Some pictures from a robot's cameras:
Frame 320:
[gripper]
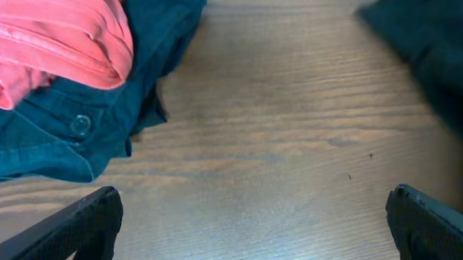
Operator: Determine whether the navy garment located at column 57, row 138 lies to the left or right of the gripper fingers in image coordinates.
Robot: left
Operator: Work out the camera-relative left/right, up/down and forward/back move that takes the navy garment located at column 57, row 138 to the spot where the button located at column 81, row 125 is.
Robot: right 0.6 inches, then up 0.4 inches, then forward 0.4 inches
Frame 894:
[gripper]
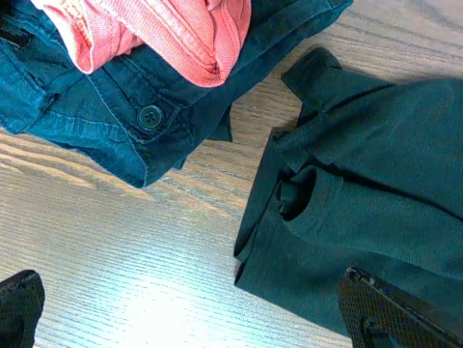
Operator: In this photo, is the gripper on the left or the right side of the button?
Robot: right
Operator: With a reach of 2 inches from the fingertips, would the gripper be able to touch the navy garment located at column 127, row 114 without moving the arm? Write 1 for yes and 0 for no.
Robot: 0
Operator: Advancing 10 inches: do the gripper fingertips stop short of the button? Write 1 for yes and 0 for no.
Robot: 0
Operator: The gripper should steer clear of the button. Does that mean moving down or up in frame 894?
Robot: down
